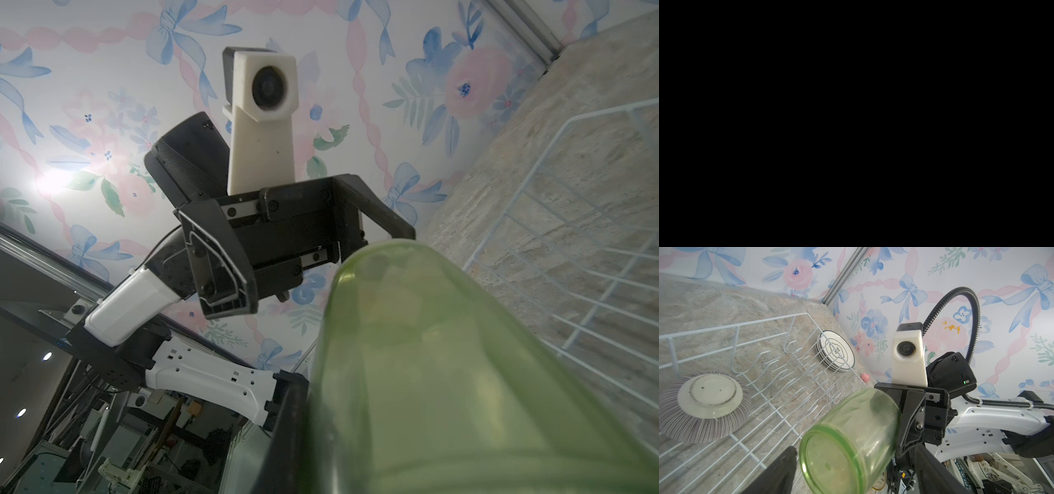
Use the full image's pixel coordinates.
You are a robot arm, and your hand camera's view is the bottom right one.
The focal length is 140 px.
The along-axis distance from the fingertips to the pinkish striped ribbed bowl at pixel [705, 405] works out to 9.2 cm.
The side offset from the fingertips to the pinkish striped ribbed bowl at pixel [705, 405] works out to 20.0 cm left.
